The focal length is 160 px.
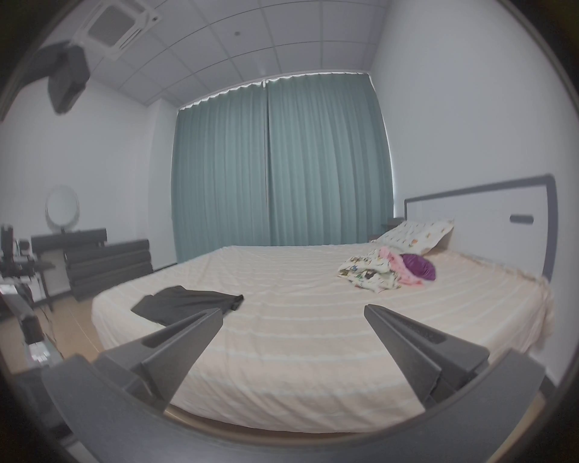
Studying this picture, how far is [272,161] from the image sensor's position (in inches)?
76.87

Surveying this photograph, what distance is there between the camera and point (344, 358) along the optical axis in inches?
10.21

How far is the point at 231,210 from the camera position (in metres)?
2.112

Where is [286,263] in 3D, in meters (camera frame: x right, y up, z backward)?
(-0.017, -0.205, -1.001)

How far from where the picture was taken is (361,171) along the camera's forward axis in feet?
5.932

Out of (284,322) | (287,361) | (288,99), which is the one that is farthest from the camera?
(288,99)

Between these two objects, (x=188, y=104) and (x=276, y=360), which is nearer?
(x=276, y=360)

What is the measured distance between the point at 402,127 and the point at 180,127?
3.369 metres

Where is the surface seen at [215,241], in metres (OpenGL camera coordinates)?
(-1.092, -0.136, -2.202)

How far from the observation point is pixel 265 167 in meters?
1.968

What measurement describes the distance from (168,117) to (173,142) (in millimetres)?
477

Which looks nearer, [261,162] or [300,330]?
[300,330]

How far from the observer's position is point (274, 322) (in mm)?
405

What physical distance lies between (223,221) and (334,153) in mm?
1778

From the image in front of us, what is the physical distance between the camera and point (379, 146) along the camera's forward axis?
1.728 metres

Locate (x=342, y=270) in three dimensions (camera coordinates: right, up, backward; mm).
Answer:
(257, -187, -723)

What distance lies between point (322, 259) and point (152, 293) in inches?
39.00

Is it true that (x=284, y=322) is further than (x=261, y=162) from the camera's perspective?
No

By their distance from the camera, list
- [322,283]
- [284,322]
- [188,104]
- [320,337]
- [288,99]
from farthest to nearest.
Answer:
[188,104] → [288,99] → [322,283] → [284,322] → [320,337]

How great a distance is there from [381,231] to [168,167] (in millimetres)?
3406

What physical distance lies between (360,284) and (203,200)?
2.343m

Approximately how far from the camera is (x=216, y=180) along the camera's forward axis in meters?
2.102

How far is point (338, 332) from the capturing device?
34.7 cm
